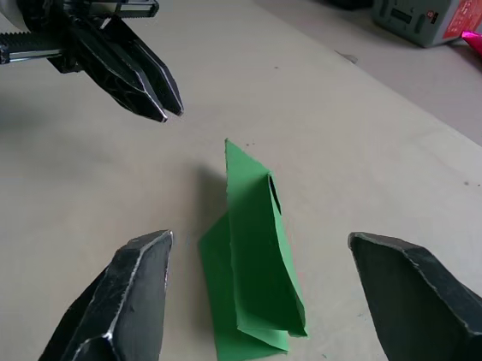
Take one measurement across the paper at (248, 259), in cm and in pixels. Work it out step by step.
Real span: about 12.8 cm
Edges: (229, 141), (264, 356)
Span in the image = sqrt((264 - 229)^2 + (356 - 141)^2) = 218 px
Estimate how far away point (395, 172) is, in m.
0.26
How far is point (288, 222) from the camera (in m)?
0.22
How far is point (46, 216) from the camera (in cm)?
20.9
